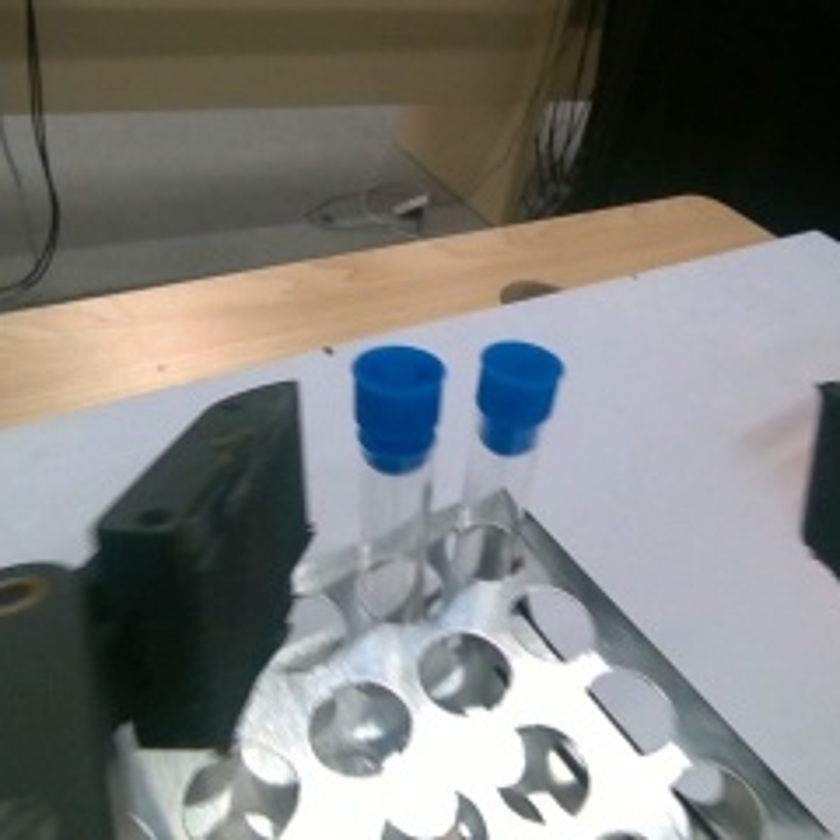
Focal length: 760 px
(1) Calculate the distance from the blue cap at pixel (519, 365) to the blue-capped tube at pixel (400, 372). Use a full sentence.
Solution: The direct distance between the blue cap at pixel (519, 365) and the blue-capped tube at pixel (400, 372) works out to 27 mm.
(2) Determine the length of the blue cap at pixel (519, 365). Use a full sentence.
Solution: Measured end to end, the blue cap at pixel (519, 365) is approximately 21 mm.
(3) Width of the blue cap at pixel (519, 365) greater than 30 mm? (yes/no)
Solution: no
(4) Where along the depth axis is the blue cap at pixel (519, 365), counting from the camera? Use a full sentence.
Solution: The blue cap at pixel (519, 365) has a depth from the camera of 146 mm.
